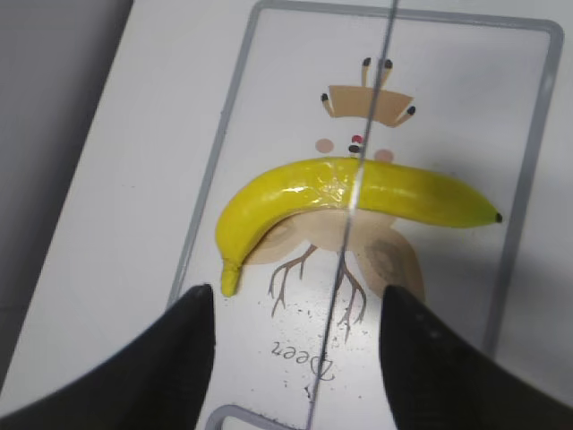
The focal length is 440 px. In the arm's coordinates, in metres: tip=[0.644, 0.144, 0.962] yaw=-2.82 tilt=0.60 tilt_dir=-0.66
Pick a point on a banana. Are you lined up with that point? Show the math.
Banana: pixel (410, 193)
Spot straight below the gripper: (391, 287)
Error right in the image: about 0.016 m
Error up in the image: about 0.058 m
Image right, in the arm's axes = (cos(yaw), sin(yaw)) = (cos(-2.82), sin(-2.82)) = (-0.949, -0.316)
Image up, in the arm's axes = (-sin(yaw), cos(yaw)) = (0.316, -0.949)
Move = error right * image right + error up * image up = 0.016 * (-0.949, -0.316) + 0.058 * (0.316, -0.949) = (0.003, -0.060) m
New position = tip + move = (0.644, 0.144) + (0.003, -0.060) = (0.647, 0.084) m
Distance to move = sqrt(0.003^2 + (-0.060)^2) = 0.060 m
Lined up (within 0.02 m)? 0.060 >= 0.02, so no
